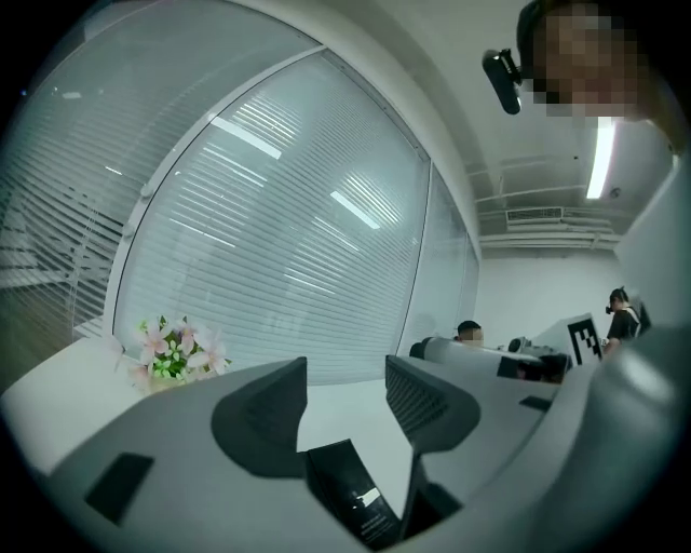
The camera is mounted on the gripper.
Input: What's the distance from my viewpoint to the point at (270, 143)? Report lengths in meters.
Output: I'd estimate 0.383 m.
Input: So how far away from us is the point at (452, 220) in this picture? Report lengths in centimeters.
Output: The camera is 131.8 cm from the point at (452, 220).
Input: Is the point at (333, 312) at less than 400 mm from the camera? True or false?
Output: False.
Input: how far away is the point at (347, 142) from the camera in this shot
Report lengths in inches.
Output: Estimated at 22.2 in.
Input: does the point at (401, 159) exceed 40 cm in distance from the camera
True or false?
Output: True.
